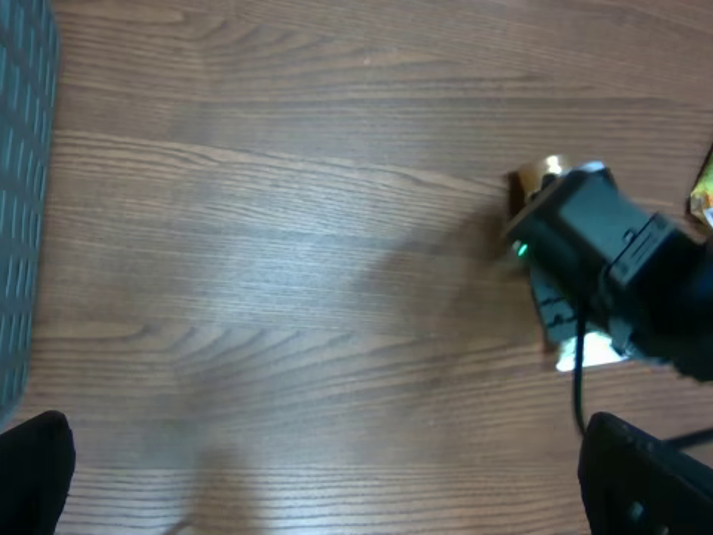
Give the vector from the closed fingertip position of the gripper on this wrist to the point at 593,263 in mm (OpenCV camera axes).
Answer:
(144, -36, 193)

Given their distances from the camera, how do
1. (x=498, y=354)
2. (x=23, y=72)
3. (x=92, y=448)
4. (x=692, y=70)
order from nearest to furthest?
(x=23, y=72) → (x=92, y=448) → (x=498, y=354) → (x=692, y=70)

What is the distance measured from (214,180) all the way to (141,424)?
0.221m

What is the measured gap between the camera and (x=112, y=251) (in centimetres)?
39.8

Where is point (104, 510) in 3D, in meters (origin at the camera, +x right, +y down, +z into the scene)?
(-0.210, 0.203, 0.383)

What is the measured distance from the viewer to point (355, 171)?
46.7 cm

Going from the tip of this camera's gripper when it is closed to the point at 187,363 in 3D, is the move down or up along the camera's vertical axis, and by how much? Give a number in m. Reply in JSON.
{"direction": "down", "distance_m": 0.050}

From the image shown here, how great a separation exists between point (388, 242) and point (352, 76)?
16.7cm

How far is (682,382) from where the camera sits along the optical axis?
56.0 cm

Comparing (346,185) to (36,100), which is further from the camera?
(346,185)

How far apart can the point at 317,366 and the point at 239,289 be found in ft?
0.328

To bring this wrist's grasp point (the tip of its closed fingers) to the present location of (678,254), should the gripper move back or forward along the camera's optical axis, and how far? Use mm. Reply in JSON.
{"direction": "forward", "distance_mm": 189}

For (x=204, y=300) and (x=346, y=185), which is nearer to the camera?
(x=204, y=300)

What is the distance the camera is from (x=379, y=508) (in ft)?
1.481

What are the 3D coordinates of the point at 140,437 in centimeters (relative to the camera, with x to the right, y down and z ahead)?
(-18.4, 14.5, 39.4)

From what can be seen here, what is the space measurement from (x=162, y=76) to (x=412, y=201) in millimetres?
259

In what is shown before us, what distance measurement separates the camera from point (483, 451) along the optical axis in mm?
486

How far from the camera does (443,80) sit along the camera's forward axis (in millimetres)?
501

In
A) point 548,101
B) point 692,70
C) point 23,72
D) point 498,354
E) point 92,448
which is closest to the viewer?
point 23,72

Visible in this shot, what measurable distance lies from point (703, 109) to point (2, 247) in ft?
2.364

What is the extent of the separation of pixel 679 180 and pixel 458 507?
44.2cm

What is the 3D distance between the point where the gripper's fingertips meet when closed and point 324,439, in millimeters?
368

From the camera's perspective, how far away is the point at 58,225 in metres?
0.386

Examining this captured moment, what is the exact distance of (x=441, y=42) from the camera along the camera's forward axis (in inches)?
19.83

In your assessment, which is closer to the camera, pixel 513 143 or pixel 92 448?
pixel 92 448

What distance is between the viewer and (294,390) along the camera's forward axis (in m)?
0.436

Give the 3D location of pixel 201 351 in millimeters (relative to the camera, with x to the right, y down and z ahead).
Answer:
(-137, 74, 414)
